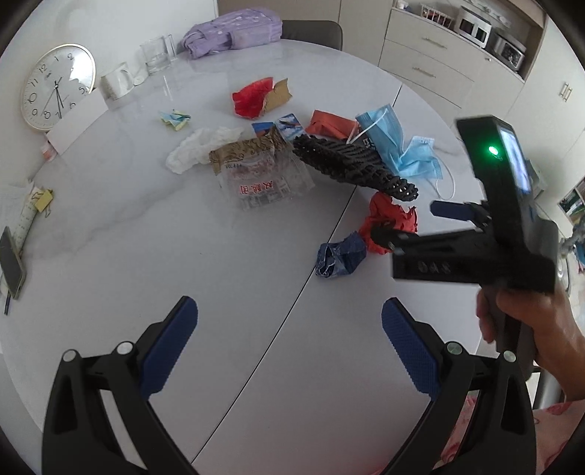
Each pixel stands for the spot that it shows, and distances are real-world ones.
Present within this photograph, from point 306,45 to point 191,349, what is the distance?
87.1 cm

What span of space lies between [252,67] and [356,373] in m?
0.646

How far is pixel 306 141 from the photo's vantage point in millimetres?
235

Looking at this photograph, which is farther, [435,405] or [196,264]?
[196,264]

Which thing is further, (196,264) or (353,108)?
(353,108)

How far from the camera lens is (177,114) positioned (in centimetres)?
32.5

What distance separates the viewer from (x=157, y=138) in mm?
327

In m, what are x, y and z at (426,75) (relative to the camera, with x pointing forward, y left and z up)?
(1.260, -1.095, 1.320)

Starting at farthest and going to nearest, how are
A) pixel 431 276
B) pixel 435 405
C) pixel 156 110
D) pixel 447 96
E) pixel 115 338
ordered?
pixel 447 96 → pixel 156 110 → pixel 115 338 → pixel 431 276 → pixel 435 405

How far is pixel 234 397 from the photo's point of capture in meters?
0.173

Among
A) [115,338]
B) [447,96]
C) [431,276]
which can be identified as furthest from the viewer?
[447,96]

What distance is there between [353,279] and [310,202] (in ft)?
0.342

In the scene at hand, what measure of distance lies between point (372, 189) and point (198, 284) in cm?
24.1

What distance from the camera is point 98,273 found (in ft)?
0.709

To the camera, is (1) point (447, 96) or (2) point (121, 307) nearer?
(2) point (121, 307)

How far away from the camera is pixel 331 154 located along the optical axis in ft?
0.691

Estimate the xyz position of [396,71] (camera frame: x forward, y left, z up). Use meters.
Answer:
(1.383, -0.877, 1.387)

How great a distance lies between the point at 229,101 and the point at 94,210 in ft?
1.033

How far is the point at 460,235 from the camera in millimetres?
127

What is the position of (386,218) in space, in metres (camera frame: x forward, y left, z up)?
(0.219, -0.096, 0.019)

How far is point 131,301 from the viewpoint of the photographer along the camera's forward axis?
206 mm

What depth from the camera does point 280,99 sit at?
337 mm

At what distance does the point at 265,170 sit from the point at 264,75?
0.359m
